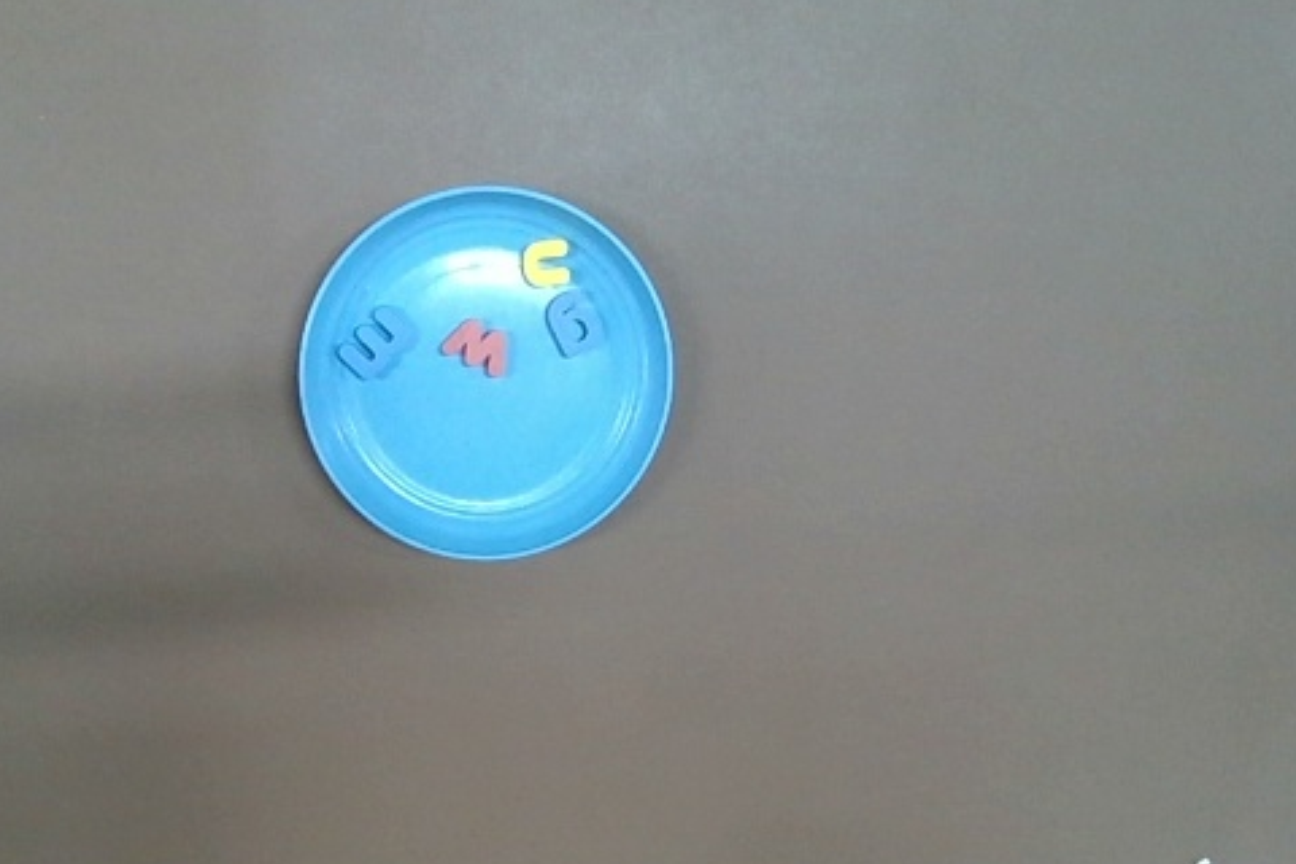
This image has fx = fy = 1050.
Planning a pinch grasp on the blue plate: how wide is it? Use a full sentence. The width of the blue plate is 197 millimeters.
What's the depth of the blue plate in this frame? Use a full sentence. The blue plate has a depth from the camera of 565 millimeters.
